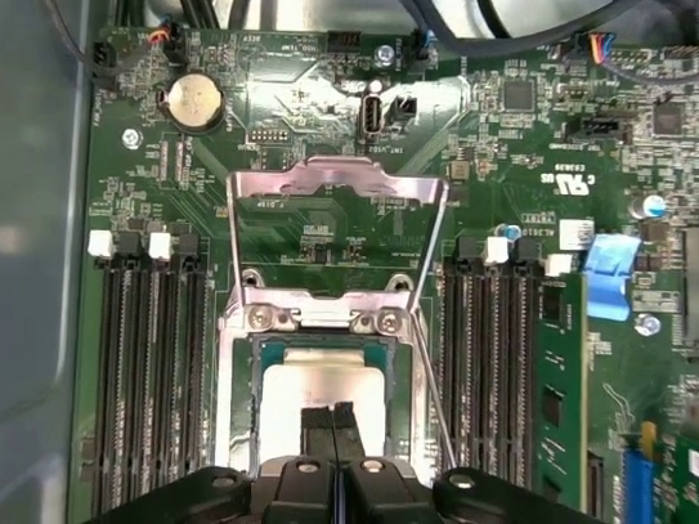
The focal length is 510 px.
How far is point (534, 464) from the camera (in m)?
0.180
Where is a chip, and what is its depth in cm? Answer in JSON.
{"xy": [667, 124], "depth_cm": 19.4}
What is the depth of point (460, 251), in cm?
17.3
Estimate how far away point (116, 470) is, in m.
0.182
